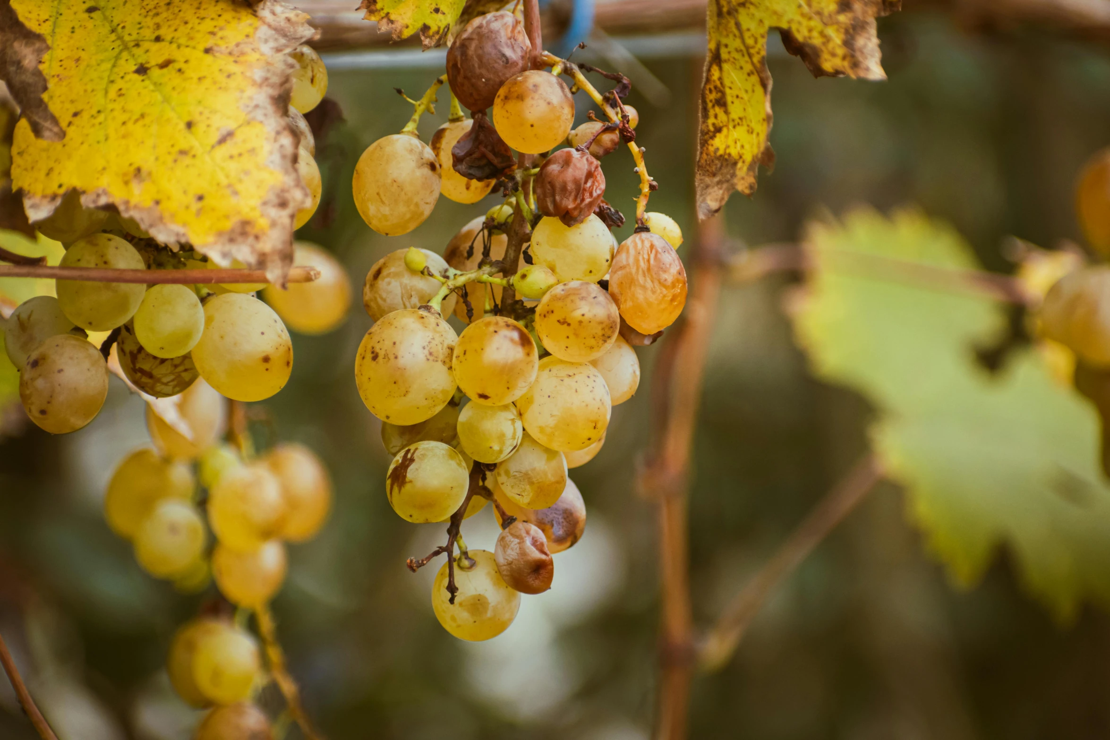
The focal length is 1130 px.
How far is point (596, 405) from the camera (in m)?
0.185
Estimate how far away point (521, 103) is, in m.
0.176
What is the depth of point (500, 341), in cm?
17.7
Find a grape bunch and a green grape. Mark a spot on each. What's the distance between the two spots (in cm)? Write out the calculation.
Grape bunch: pixel (508, 313), depth ≈ 19.1 cm
Green grape: pixel (406, 366), depth ≈ 18.2 cm
Difference in the image plane ≈ 1.8 cm
Depth difference = 19.1 - 18.2 = 0.9 cm
Straight-line distance = sqrt(difference in the image plane^2 + depth difference^2) = sqrt(1.8^2 + 0.9^2) = 2.0 cm
